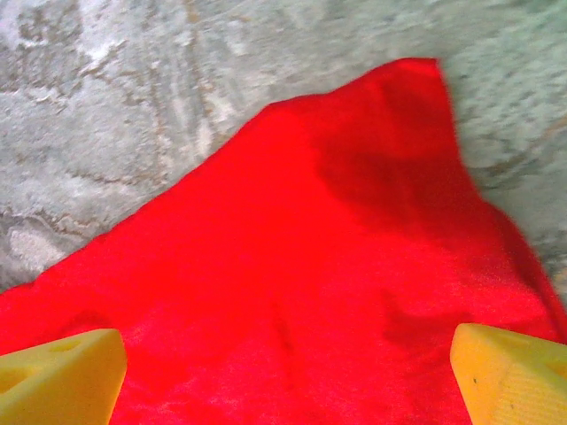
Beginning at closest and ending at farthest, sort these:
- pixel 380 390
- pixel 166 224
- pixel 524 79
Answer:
1. pixel 524 79
2. pixel 380 390
3. pixel 166 224

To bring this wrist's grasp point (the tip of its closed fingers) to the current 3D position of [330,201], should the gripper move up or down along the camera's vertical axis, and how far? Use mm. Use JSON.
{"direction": "up", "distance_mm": 39}

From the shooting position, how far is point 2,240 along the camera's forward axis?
264 millimetres

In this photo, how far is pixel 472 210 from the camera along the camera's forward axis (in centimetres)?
10.1

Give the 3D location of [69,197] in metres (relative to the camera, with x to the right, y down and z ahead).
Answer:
(-0.131, -0.009, 0.210)

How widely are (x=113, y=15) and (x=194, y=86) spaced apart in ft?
0.170

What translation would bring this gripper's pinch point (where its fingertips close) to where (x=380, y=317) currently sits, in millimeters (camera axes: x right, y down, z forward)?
(37, 6, 42)

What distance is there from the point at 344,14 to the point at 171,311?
16.6cm

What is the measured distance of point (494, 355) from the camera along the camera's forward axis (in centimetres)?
7.7

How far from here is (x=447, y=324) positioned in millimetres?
124

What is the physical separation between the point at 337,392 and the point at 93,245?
0.161 m

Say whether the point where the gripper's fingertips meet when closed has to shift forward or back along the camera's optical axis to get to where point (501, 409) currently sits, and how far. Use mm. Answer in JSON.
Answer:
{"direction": "back", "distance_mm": 19}

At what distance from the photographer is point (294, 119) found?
11.8 cm

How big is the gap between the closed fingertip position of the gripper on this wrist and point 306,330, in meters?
0.067

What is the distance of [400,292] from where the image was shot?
0.410ft

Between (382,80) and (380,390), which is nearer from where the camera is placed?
(382,80)

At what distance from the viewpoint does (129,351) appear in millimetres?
222

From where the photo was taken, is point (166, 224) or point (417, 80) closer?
point (417, 80)

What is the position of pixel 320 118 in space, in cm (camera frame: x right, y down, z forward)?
(1.2, -3.1, 11.2)

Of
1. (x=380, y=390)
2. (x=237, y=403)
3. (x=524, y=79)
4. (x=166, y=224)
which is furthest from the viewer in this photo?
(x=237, y=403)

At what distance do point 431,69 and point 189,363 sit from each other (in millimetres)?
192

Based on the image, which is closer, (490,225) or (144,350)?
(490,225)

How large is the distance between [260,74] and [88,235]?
0.503ft

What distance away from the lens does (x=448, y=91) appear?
10.8 cm

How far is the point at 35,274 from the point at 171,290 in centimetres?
14.4

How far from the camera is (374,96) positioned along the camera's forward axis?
104 millimetres

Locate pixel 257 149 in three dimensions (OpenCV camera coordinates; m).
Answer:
(-0.010, -0.024, 0.132)
